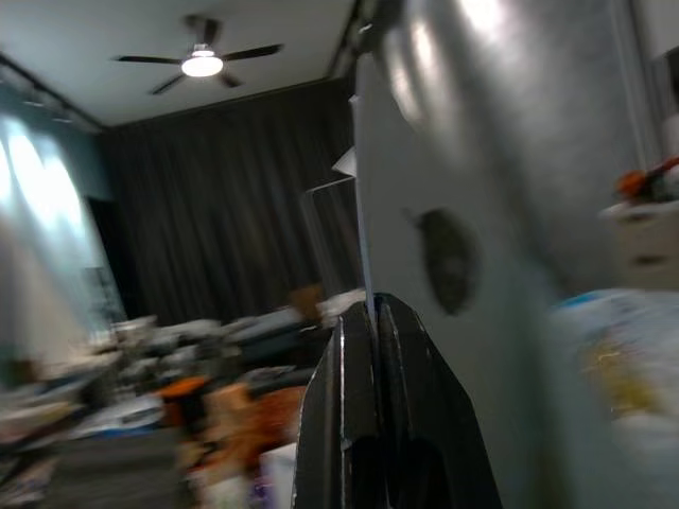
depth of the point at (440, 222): 14.6 centimeters
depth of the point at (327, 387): 7.5 centimeters
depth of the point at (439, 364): 7.9 centimeters
